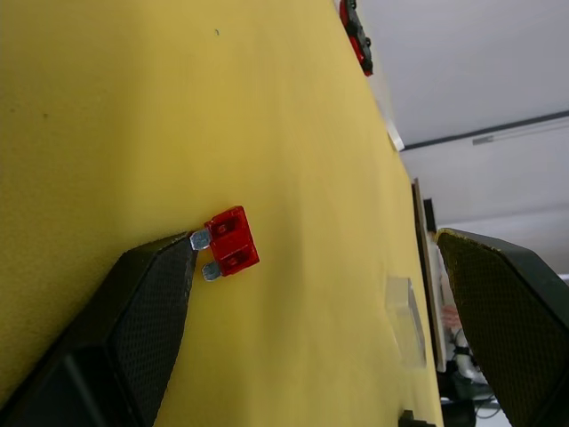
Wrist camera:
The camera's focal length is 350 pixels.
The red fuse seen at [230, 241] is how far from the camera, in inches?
Its depth is about 4.2 inches.
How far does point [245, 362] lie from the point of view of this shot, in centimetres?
11.4 centimetres or so.
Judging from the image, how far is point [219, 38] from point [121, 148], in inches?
They're about 2.9 inches apart.
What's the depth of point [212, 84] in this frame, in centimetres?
That's 12.7 centimetres.
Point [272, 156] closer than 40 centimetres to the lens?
Yes.
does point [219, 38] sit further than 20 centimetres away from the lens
No.
